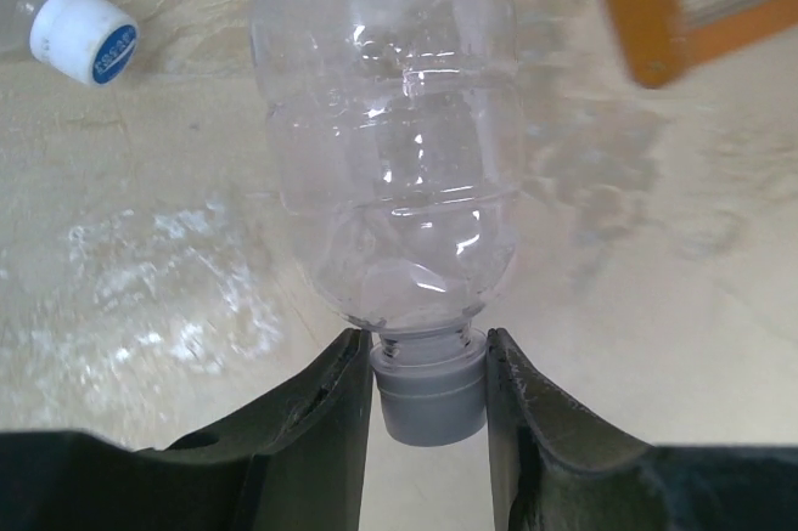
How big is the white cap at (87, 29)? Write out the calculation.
Physical size ≈ 2.9 cm
Endpoints: (60, 71), (107, 1)
Size in pixels = √((107 − 60)² + (71 − 1)²) = 84 px
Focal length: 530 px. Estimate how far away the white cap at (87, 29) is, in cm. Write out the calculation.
Depth = focal length × physical size ÷ size in pixels = 530 × 2.9 ÷ 84 = 18.3 cm
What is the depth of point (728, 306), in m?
0.32
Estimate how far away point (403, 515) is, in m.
0.26
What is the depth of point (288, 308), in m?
0.24
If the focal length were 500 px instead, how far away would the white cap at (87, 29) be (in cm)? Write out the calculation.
Depth = focal length × physical size ÷ size in pixels = 500 × 2.9 ÷ 84 = 17.3 cm
